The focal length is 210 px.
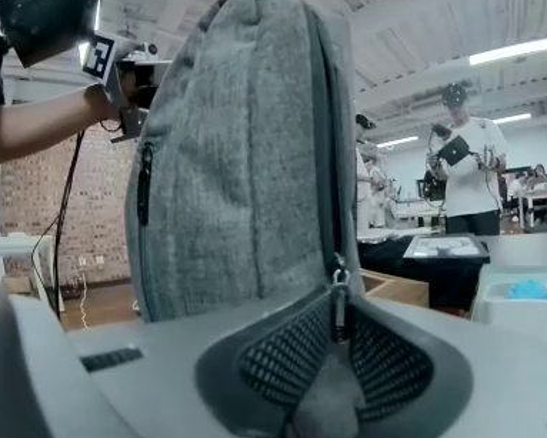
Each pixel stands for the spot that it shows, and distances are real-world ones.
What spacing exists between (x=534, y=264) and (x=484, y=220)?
838mm

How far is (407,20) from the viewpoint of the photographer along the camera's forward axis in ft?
4.918

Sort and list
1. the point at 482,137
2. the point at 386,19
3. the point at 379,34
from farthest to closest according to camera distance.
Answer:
the point at 379,34
the point at 386,19
the point at 482,137

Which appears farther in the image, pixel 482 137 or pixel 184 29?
pixel 184 29

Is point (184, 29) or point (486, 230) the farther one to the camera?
point (184, 29)

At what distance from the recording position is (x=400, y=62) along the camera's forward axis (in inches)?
89.94

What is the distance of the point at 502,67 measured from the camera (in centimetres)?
161.4

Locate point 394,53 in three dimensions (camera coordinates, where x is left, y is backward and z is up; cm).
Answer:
(-154.7, -212.1, 230.1)

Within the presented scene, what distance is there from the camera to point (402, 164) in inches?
160.09

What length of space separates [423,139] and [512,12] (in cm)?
290.2

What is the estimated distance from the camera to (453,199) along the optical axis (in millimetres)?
978

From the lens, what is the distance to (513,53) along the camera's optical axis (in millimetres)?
896

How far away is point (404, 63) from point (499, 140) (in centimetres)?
251.5

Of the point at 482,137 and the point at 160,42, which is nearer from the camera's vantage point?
the point at 482,137

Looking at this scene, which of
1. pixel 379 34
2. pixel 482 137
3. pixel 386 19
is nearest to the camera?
pixel 482 137

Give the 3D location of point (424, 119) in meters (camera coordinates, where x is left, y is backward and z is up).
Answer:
(-2.967, -3.317, 2.003)

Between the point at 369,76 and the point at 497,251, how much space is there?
3494mm

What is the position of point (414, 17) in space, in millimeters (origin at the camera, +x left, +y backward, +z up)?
(-1418, -1422, 2256)

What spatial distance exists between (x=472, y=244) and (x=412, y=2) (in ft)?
7.540

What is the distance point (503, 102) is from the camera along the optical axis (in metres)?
2.213

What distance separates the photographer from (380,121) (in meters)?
3.966

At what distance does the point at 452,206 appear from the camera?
3.249 ft

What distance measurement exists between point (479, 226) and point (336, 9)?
247.7 centimetres
